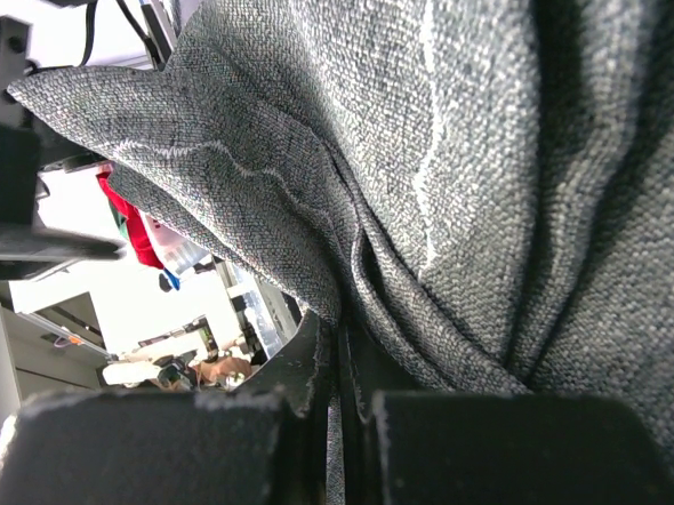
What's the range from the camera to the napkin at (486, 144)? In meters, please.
0.054 m

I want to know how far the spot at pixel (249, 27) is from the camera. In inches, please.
4.1 in

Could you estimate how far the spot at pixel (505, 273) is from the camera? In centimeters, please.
6.5 cm

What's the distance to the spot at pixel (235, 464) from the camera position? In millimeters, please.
35 mm

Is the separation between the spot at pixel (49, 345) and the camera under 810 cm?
Yep

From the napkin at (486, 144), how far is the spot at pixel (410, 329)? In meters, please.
0.044 m

